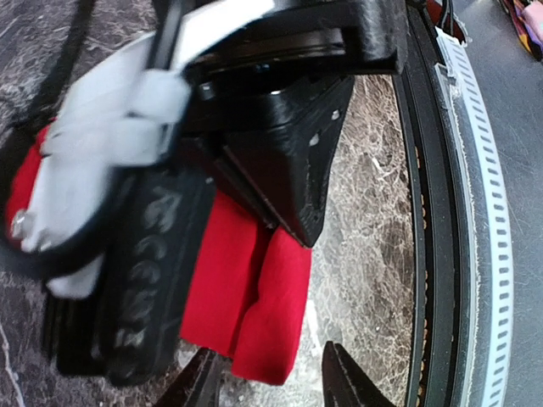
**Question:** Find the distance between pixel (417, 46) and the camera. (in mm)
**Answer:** around 226 mm

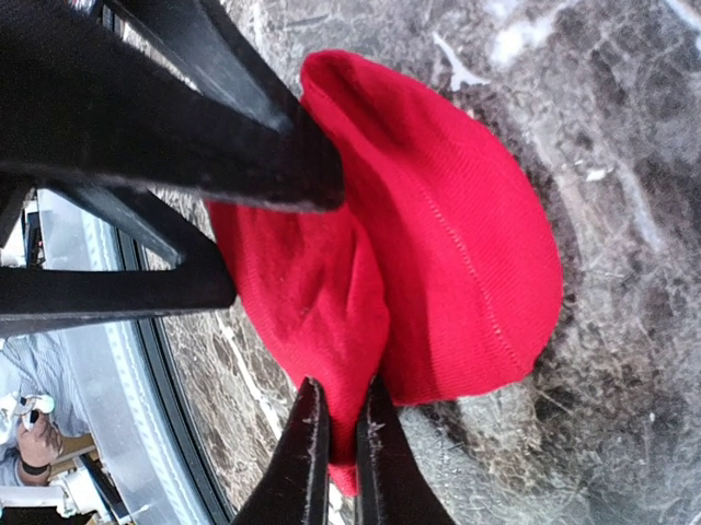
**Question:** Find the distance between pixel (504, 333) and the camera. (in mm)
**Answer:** around 67 mm

